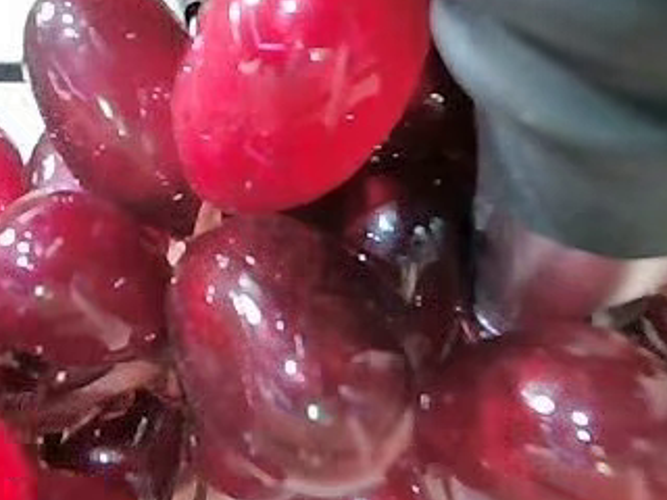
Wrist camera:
is the camera less than 1 inch away from the spot at pixel x=326, y=428 no
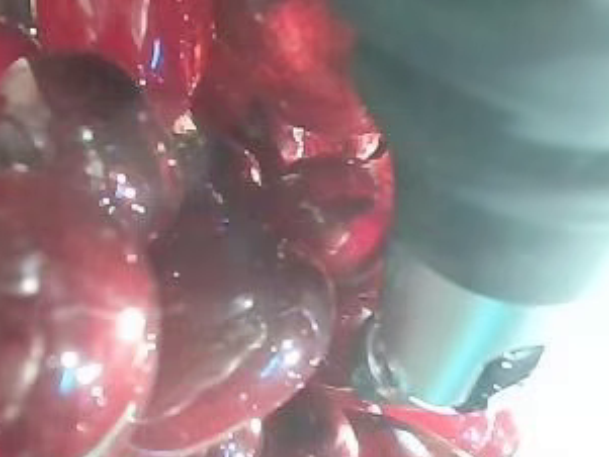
is the camera less than 1 inch away from the spot at pixel x=108, y=423 no
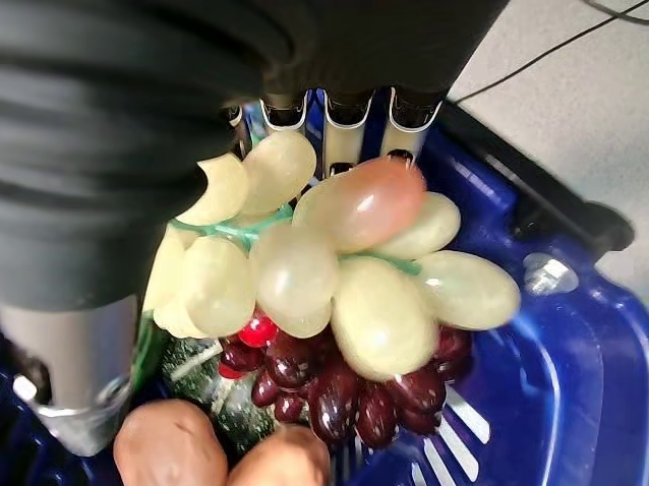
is the camera less than 4 inches away from the spot at pixel x=199, y=132 yes
